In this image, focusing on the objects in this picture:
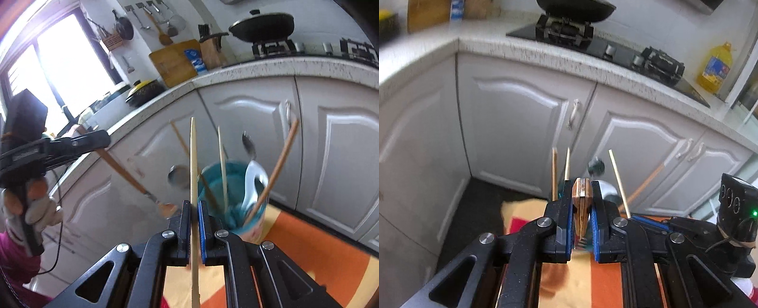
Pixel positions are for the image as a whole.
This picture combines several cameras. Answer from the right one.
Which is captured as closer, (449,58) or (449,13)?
(449,58)

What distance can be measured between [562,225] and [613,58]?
21.76 inches

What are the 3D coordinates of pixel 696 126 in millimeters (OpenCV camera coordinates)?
(449, -93, 536)

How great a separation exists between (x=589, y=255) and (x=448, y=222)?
66.0cm

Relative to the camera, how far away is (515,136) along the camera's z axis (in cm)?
65.6

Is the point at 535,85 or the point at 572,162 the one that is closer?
the point at 535,85

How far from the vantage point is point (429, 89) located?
380 mm

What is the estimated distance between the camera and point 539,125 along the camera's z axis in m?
0.612

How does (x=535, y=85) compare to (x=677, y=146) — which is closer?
(x=535, y=85)

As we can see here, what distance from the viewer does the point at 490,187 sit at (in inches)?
35.82

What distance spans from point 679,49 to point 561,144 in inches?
34.98

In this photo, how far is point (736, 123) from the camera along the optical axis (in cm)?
58.5

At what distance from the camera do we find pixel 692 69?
86.7 cm

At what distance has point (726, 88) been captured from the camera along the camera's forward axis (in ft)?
2.791

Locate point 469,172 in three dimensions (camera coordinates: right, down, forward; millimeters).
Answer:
(-514, 101, 862)

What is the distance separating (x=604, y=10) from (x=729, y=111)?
0.805 m

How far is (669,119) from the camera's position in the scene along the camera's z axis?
0.534m
